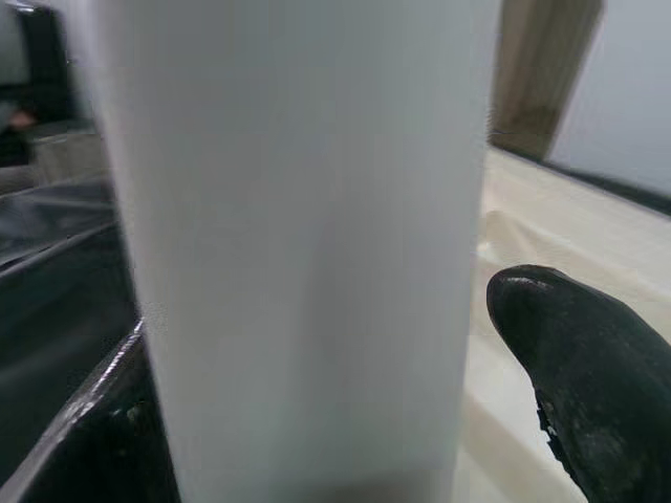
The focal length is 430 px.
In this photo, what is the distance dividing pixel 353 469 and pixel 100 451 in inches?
1.43

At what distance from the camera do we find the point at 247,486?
0.205 feet

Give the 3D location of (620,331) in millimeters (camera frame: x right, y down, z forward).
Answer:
(43, 13, 64)

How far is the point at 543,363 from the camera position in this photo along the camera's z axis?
0.075 m

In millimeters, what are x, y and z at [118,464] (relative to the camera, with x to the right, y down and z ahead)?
(-32, 32, 61)

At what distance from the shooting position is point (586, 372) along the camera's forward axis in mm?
66

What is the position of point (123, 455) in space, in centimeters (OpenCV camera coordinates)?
(-3.1, 3.1, 6.1)

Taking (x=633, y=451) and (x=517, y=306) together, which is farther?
(x=517, y=306)

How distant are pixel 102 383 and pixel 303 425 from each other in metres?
0.030

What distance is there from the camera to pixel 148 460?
0.209 feet

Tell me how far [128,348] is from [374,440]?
0.133 feet

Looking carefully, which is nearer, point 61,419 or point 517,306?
point 61,419

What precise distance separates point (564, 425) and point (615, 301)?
2.2 cm

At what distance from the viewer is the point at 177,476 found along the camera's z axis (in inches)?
2.59

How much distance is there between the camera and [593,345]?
66 mm

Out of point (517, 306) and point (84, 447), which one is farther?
point (517, 306)

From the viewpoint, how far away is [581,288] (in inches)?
2.94

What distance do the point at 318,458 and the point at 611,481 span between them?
1.69 inches

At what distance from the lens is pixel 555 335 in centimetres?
7.3

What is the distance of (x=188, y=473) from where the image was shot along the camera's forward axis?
0.064m

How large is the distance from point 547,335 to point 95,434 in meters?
0.073
